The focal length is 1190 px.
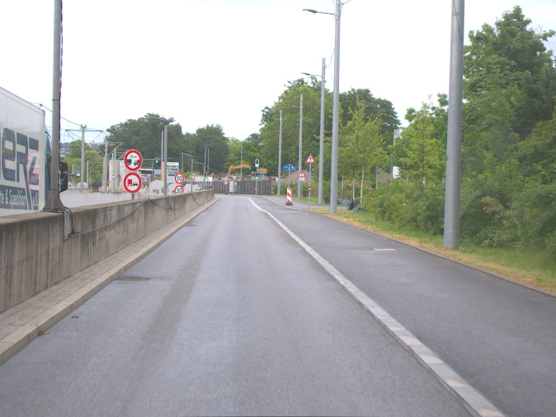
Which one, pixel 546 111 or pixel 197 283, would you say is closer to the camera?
pixel 197 283

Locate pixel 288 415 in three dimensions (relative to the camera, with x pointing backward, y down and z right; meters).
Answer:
(-7.72, 1.33, 0.07)

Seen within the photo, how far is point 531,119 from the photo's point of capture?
36.7 metres

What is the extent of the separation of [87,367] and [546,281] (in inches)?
357

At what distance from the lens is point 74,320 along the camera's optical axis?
12384mm

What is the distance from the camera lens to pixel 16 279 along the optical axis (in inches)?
504

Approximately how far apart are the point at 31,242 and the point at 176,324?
88.9 inches

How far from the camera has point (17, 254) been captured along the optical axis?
502 inches

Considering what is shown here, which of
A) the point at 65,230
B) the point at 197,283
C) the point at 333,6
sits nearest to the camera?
the point at 65,230

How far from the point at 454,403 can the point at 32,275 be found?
22.4ft

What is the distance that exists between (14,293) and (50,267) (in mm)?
2203

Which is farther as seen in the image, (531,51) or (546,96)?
(531,51)

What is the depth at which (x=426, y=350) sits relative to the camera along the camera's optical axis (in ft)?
34.4

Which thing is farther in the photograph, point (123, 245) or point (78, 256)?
point (123, 245)

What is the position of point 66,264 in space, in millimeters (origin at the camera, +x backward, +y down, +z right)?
(-16235, 754, -2880)

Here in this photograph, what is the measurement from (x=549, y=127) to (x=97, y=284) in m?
21.4

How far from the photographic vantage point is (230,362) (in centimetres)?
982

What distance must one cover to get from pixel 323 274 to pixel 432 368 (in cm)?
964

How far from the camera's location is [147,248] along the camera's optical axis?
77.8ft

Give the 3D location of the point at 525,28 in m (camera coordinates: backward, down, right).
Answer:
(-45.04, -6.76, 9.34)

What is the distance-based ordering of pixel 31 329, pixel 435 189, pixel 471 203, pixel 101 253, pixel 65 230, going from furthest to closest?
pixel 435 189, pixel 471 203, pixel 101 253, pixel 65 230, pixel 31 329

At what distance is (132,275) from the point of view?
18.4 m

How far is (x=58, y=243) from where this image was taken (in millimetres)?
15384
